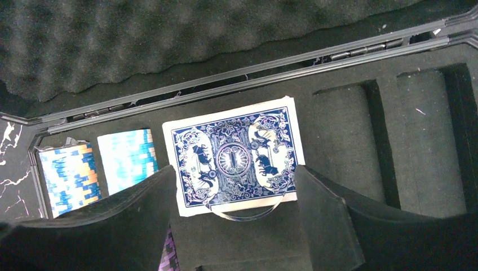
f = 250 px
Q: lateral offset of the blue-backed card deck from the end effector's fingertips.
left 0.1 centimetres

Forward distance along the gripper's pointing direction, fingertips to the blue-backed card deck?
1.6 centimetres

